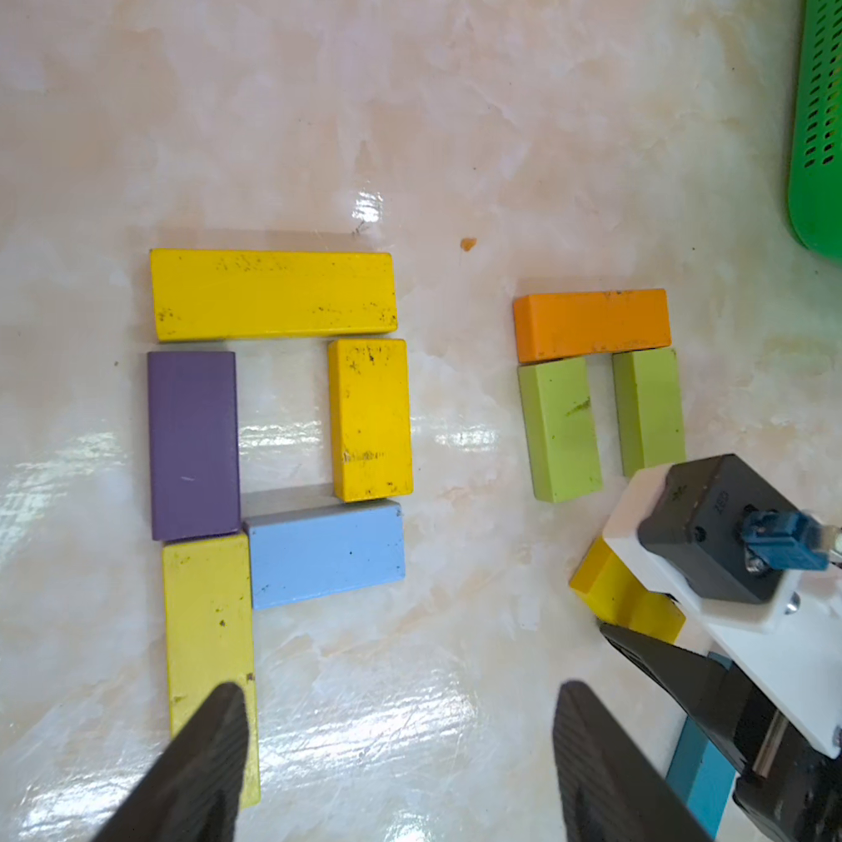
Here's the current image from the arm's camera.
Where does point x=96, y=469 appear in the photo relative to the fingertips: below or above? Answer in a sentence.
In the photo, point x=96, y=469 is above the fingertips.
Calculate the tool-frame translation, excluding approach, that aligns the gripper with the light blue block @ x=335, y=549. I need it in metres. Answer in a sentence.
The sideways and vertical offset from the gripper's axis to the light blue block @ x=335, y=549 is 0.027 m to the left and 0.057 m down.
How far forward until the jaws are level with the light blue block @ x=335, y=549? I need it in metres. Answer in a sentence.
The along-axis distance from the fingertips to the light blue block @ x=335, y=549 works out to 0.102 m.
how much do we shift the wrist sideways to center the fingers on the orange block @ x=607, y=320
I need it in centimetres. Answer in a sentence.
The left-right offset of the orange block @ x=607, y=320 with respect to the end effector is 9.7 cm to the right.
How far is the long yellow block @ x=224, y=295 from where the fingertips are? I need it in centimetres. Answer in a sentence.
The long yellow block @ x=224, y=295 sits 14.8 cm from the gripper's fingertips.
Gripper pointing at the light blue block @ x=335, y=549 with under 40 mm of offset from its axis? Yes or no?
no
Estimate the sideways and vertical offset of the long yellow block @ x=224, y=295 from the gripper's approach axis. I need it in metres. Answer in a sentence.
In the tool frame, pointing the fingers straight at the long yellow block @ x=224, y=295 calls for a shift of 0.065 m to the left and 0.027 m up.
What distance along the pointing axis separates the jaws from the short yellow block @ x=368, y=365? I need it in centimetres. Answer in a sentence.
Looking down the gripper's axis, the fingertips are behind the short yellow block @ x=368, y=365 by 13.9 cm.
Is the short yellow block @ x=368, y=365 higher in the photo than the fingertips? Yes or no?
Yes.
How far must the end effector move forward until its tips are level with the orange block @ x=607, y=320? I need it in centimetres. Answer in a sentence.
The approach depth from the fingertips to the orange block @ x=607, y=320 is about 19.5 cm.
